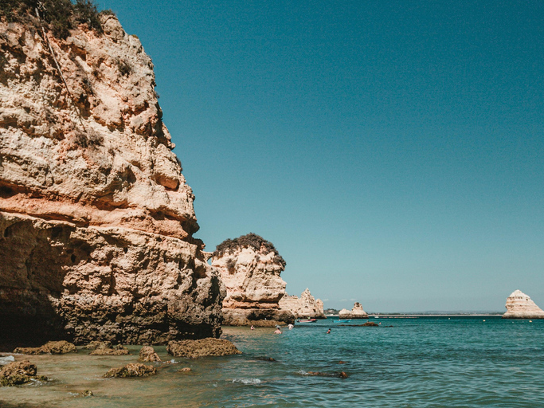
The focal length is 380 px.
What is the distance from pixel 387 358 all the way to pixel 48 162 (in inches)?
676

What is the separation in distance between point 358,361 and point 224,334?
15.2 meters

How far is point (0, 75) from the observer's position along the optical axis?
1282cm

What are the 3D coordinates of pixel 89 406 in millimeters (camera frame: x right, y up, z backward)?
(-3552, -3946, -7255)

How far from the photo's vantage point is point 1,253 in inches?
481

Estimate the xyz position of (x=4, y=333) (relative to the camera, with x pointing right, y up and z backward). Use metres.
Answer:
(-9.27, -4.48, -12.87)

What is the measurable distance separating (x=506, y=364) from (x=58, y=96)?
2148 centimetres

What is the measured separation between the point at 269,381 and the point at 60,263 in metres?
8.71

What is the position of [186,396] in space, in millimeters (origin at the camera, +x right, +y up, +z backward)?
(-1981, -4466, -8683)

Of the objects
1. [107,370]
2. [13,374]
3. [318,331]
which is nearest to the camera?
[13,374]

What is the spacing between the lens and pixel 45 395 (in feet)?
25.1

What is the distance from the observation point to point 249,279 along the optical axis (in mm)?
45496

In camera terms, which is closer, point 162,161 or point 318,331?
point 162,161

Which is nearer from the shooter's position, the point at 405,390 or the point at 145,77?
the point at 405,390

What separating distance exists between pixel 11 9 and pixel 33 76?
2746mm

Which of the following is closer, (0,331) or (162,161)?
(0,331)

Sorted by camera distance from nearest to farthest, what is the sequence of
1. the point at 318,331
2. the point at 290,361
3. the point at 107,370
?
1. the point at 107,370
2. the point at 290,361
3. the point at 318,331

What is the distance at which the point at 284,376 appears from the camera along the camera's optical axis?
12.1 m

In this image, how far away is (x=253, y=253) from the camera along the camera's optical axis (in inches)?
1826

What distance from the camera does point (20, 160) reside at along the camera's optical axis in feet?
41.4

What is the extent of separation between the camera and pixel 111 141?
15.8 metres

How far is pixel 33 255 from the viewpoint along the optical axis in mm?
13001

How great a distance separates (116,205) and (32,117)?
4295mm
